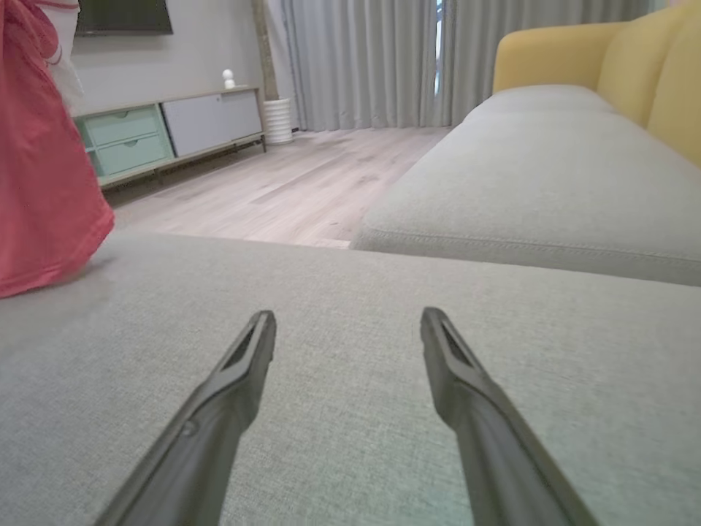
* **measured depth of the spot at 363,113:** 3.70 m.
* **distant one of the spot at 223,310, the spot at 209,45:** The spot at 209,45.
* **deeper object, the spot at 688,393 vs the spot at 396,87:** The spot at 396,87.
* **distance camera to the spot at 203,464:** 0.06 m.
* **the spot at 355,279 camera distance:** 0.31 m.
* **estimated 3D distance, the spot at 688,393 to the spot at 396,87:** 3.72 m.
